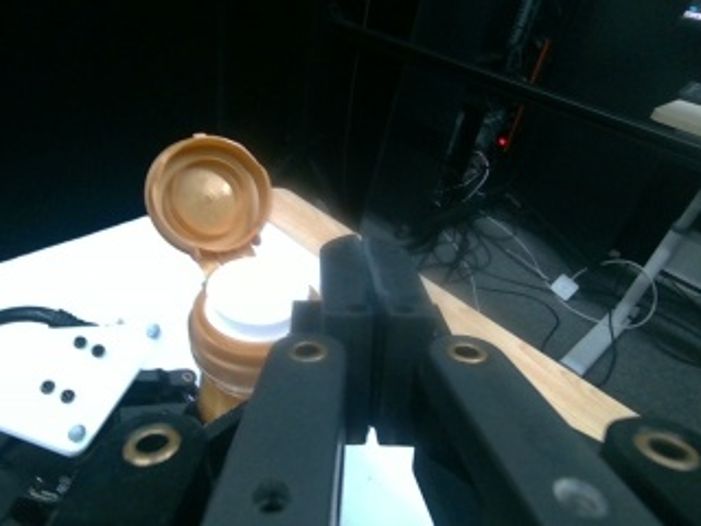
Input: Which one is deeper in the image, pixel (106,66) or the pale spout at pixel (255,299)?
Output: Pixel (106,66), by depth.
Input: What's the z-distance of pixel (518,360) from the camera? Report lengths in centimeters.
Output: Roughly 48.8 cm.
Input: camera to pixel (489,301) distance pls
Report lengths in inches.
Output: It's about 64.6 in away.
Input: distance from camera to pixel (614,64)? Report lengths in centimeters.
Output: Approximately 166.5 cm.
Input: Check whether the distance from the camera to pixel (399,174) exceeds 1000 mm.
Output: Yes
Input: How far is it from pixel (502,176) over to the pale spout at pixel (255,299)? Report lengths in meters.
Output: Close to 2.007 m.
